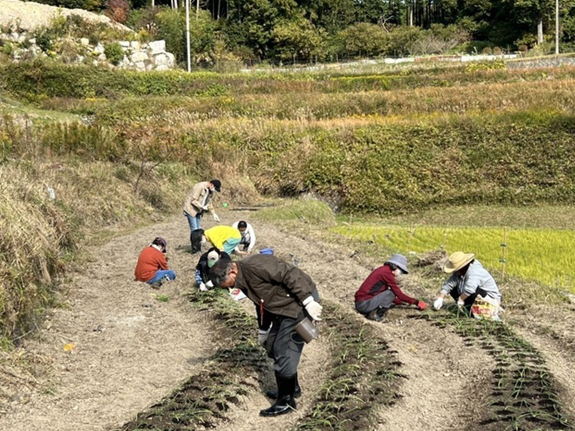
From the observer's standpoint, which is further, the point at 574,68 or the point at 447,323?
the point at 574,68

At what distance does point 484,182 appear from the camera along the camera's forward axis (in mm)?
21356

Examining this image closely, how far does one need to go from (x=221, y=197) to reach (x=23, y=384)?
14215mm

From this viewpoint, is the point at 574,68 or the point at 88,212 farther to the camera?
the point at 574,68

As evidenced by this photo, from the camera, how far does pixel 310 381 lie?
6724mm

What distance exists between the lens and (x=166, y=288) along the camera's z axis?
10.5 m

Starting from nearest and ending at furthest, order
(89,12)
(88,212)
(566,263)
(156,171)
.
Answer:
1. (566,263)
2. (88,212)
3. (156,171)
4. (89,12)

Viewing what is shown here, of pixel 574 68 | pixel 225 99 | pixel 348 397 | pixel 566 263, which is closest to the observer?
pixel 348 397

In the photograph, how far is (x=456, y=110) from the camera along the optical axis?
26.5 m

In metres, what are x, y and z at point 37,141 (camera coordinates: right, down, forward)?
(-6.65, -1.97, 16.99)

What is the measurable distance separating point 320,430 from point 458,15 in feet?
222

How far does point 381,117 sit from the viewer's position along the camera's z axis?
26230mm

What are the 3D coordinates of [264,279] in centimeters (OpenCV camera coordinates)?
(-20, 56, 566)

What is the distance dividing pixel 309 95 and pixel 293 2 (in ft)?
93.9

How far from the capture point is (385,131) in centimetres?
2362

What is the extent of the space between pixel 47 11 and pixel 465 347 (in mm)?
40583

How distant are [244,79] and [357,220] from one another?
20.1 meters

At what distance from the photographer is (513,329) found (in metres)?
8.37

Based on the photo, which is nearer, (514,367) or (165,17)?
(514,367)

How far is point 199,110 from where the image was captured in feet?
96.2

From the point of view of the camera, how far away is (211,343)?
7902 mm

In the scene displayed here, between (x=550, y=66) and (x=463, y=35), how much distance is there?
80.2 feet

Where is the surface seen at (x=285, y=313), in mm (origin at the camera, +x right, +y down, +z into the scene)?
(-20, 870, 5708)
